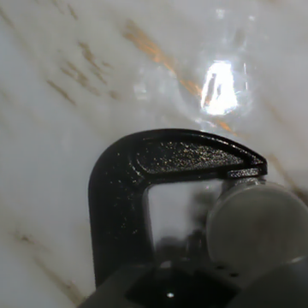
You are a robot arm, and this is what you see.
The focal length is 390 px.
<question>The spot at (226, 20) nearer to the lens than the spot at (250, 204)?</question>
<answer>nope</answer>
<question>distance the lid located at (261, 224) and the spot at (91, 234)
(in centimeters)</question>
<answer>About 14.4cm.</answer>
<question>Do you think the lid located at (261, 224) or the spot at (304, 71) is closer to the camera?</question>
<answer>The lid located at (261, 224).</answer>
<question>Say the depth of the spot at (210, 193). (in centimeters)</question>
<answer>Depth: 30.6cm.</answer>
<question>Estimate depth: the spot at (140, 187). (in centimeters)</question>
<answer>The spot at (140, 187) sits about 30.0cm away.</answer>
